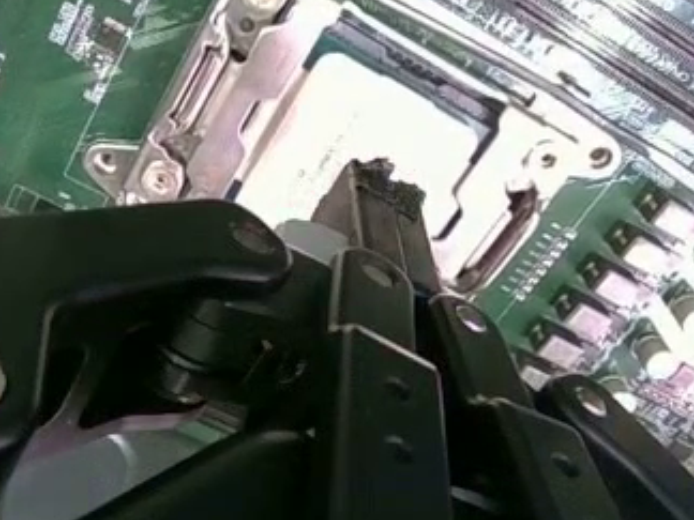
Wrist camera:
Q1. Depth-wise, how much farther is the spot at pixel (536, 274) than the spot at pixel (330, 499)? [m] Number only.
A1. 0.130

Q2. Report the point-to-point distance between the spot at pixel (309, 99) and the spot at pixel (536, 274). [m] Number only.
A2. 0.072

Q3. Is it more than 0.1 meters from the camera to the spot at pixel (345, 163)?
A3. yes

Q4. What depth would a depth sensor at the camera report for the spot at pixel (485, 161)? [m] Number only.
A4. 0.182

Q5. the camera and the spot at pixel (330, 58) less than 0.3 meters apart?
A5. yes

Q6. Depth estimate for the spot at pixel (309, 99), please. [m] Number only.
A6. 0.173

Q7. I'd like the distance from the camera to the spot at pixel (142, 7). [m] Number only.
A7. 0.171

